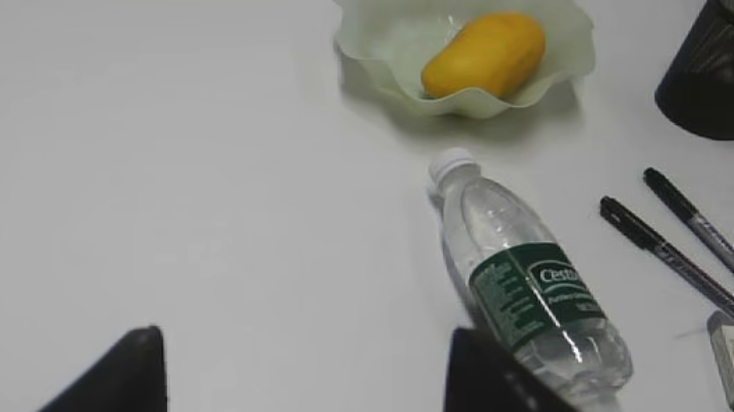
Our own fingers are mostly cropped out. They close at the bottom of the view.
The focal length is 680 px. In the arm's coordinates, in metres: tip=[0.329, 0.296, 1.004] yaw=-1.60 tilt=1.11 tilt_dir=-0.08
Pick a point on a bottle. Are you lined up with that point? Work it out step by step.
Bottle: at (541, 309)
Where the gripper would land if lowered straight down: below the picture
Offset right in the picture ≈ 0.148 m
Offset up in the picture ≈ 0.146 m
Picture right, in the arm's axes = (cos(yaw), sin(yaw)) = (cos(-1.60), sin(-1.60)) = (-0.029, -1.000)
Picture up, in the arm's axes = (-sin(yaw), cos(yaw)) = (1.000, -0.029)
Move = offset right × picture right + offset up × picture up = 0.148 × (-0.029, -1.000) + 0.146 × (1.000, -0.029) = (0.142, -0.152) m
Goal = tip + move = (0.329, 0.296) + (0.142, -0.152) = (0.471, 0.144) m
Length of the move = √(0.142² + (-0.152)²) = 0.208 m
Lined up (within 0.02 m)? 0.208 ≥ 0.02, so no
